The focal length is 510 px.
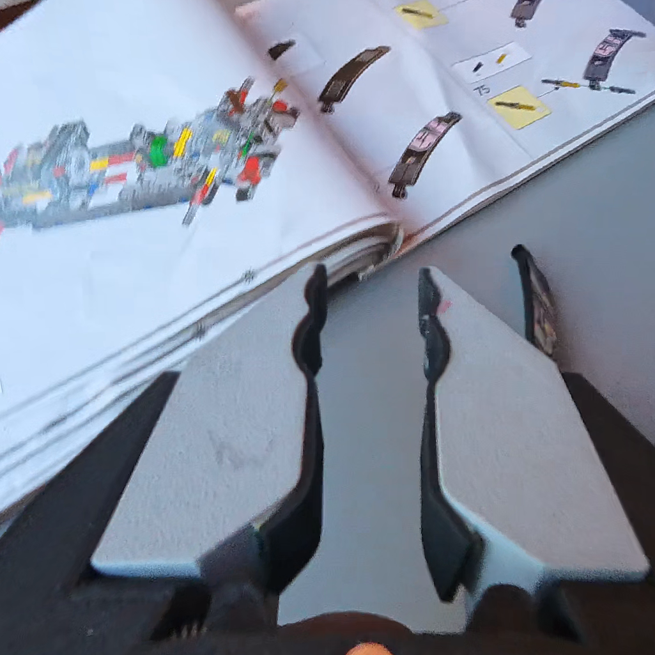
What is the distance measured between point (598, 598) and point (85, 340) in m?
0.20

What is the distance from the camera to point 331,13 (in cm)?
31.2

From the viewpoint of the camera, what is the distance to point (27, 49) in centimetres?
26.4

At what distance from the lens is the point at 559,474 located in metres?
0.07

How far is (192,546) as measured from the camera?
2.68 inches

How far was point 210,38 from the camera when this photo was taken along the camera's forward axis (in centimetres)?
24.8

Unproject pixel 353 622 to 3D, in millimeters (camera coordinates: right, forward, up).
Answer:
(10, 184, -105)

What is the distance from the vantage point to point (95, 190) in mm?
231

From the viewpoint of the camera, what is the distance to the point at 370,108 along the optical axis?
28.1 cm

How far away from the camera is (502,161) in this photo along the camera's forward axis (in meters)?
0.27

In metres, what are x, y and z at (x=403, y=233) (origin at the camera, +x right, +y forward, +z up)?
(0.036, 0.229, 0.043)

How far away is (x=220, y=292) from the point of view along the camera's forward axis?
20.4cm

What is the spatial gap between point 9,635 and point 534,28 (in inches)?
14.84

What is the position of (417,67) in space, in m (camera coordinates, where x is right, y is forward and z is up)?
(0.054, 0.293, 0.152)
